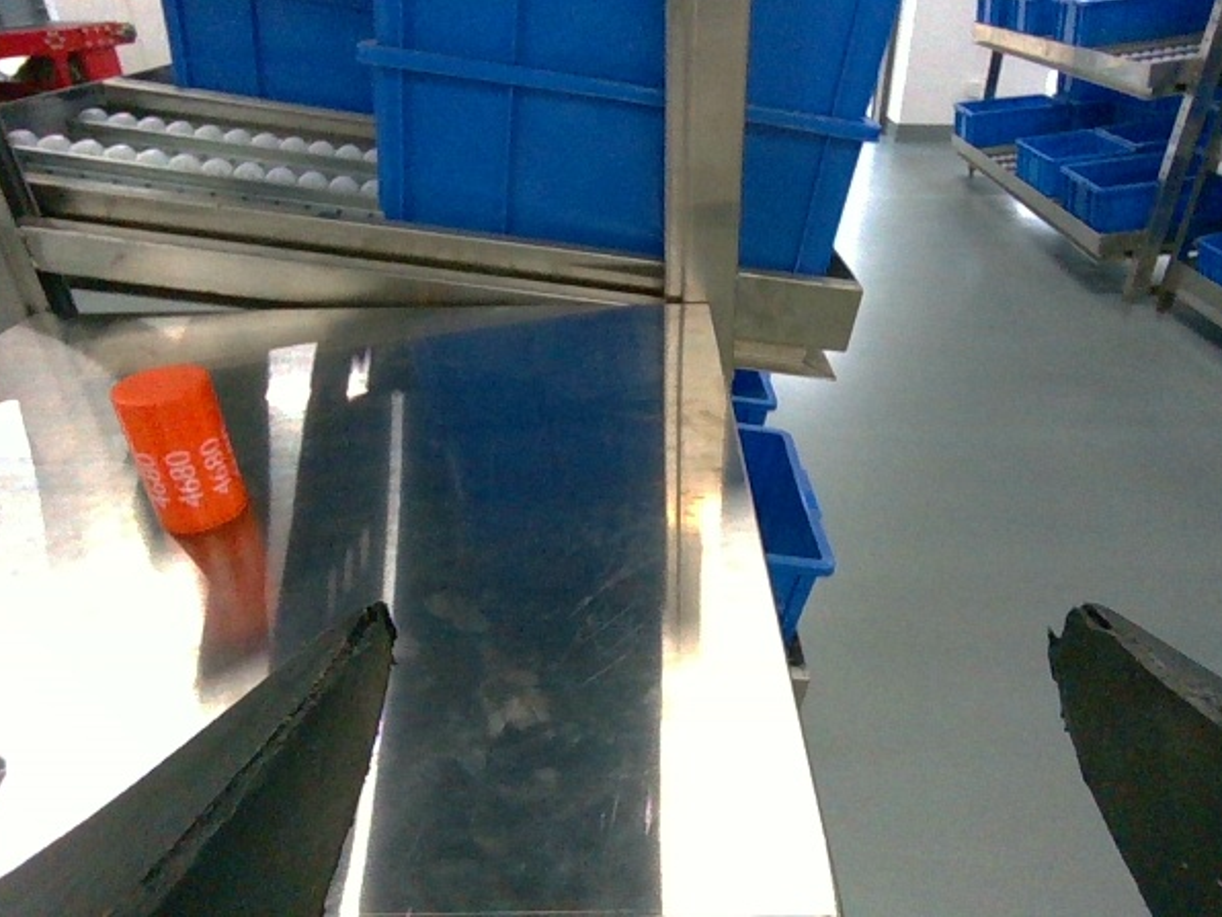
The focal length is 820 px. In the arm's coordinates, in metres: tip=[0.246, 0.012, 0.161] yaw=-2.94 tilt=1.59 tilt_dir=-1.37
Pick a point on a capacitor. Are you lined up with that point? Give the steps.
Capacitor: pixel (181, 448)
Spot straight below the gripper: below the image
Offset right in the image ≈ -0.260 m
Offset up in the image ≈ 0.291 m
Image right, in the arm's axes = (cos(yaw), sin(yaw)) = (cos(-2.94), sin(-2.94)) = (-0.980, -0.200)
Image up, in the arm's axes = (-sin(yaw), cos(yaw)) = (0.200, -0.980)
Move = offset right × image right + offset up × image up = -0.260 × (-0.980, -0.200) + 0.291 × (0.200, -0.980) = (0.313, -0.233) m
Goal = tip + move = (0.246, 0.012) + (0.313, -0.233) = (0.559, -0.221) m
Length of the move = √(0.313² + (-0.233)²) = 0.390 m
Lined up (within 0.02 m)? 0.390 ≥ 0.02, so no
